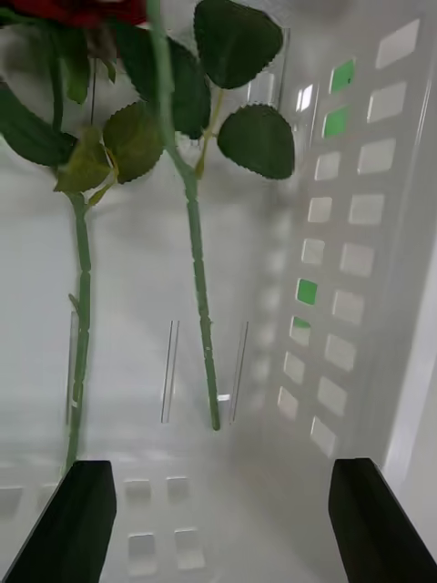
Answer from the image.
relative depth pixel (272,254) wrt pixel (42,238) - 3.6 centimeters.
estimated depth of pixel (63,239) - 19.8 centimeters.
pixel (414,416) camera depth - 15.8 centimeters.
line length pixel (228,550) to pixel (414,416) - 12.3 centimeters.
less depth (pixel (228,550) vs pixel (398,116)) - Pixel (398,116).
